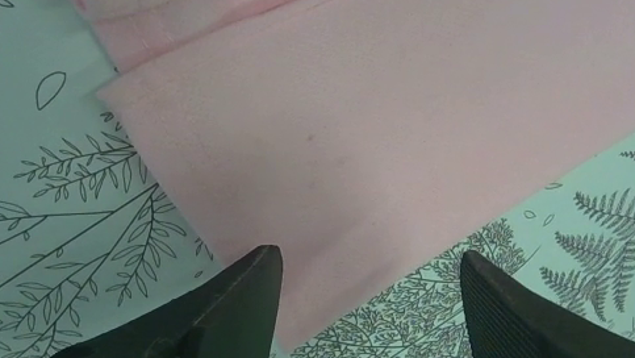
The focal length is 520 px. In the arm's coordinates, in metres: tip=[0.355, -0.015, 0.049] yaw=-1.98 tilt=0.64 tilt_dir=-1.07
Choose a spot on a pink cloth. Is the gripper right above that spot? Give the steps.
Pink cloth: at (352, 127)
Spot straight below the gripper: (329, 219)
Offset right in the picture ≈ 0.008 m
Offset up in the picture ≈ 0.031 m
Picture right, in the arm's axes = (cos(yaw), sin(yaw)) = (cos(-1.98), sin(-1.98)) = (-0.398, -0.917)
Picture up, in the arm's axes = (-sin(yaw), cos(yaw)) = (0.917, -0.398)
Move = offset right × picture right + offset up × picture up = 0.008 × (-0.398, -0.917) + 0.031 × (0.917, -0.398) = (0.025, -0.020) m
New position = tip + move = (0.355, -0.015) + (0.025, -0.020) = (0.380, -0.035) m
Distance to move = √(0.025² + (-0.020)²) = 0.032 m
Lined up (within 0.02 m)? 0.032 ≥ 0.02, so no
